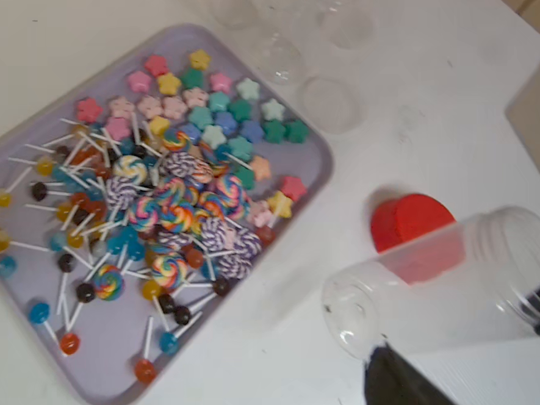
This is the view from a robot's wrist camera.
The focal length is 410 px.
depth order point (x=470, y=147) vs point (x=294, y=238) - farther ... Point (x=470, y=147).
greater camera distance (point (x=277, y=279), point (x=396, y=295)) ... Point (x=277, y=279).
farther one between point (x=213, y=11) and point (x=130, y=186) ... Point (x=213, y=11).
depth of point (x=242, y=335) ... 35.4 cm.
Distance (point (x=242, y=335), point (x=213, y=11)) ... 32.8 cm.
